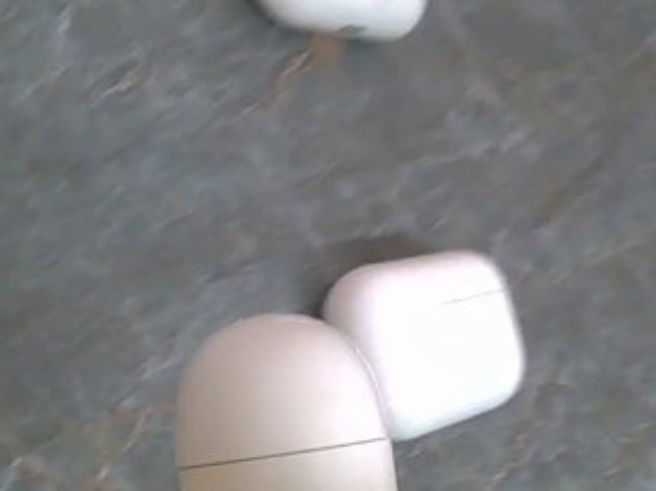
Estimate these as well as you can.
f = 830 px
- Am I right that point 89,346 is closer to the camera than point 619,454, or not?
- yes
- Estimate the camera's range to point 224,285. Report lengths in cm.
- roughly 20 centimeters
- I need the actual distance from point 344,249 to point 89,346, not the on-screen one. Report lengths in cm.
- roughly 8 centimeters
